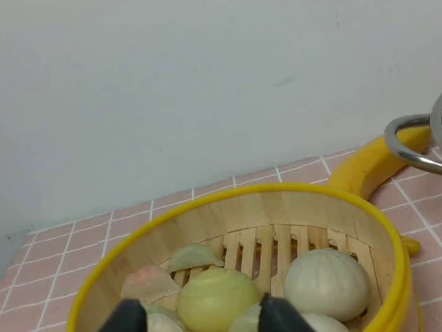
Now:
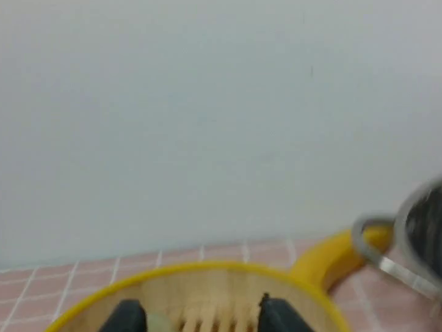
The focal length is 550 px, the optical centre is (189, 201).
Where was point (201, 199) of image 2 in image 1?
[227, 127]
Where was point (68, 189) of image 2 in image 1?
[93, 139]
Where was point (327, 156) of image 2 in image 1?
[352, 61]
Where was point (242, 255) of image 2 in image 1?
[276, 176]
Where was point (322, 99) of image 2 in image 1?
[339, 0]
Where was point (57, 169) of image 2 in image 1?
[79, 120]
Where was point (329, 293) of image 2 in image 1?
[370, 200]
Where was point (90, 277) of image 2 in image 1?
[129, 222]
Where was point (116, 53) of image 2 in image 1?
out of view
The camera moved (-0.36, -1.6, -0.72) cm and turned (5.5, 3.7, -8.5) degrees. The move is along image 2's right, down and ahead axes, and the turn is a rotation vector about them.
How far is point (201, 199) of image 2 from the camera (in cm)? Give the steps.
Match in image 1: (227, 127)
Lens distortion: small
With the camera's turn undone = (227, 127) rotated by (-5.5, -3.7, 8.5) degrees = (198, 184)
Shift in y = 184 − 199 = -15 px
Pixels from centre = 184 − 201 = -17 px
Depth = (focal length × move down − pixels from centre × move ahead) / shift = (550 × (-1.6) − (-17) × (-0.72)) / (-15) = (-880 − 12.24) / (-15) = -892.24 / (-15) = 59.5 cm
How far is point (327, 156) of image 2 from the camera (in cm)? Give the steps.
Match in image 1: (352, 61)
Lens distortion: small
With the camera's turn undone = (352, 61) rotated by (-5.5, -3.7, 8.5) degrees = (326, 140)
Shift in y = 140 − 156 = -16 px
Pixels from centre = 140 − 201 = -61 px
Depth = (focal length × move down − pixels from centre × move ahead) / shift = (550 × (-1.6) − (-61) × (-0.72)) / (-16) = (-880 − 43.92) / (-16) = -923.92 / (-16) = 57.7 cm
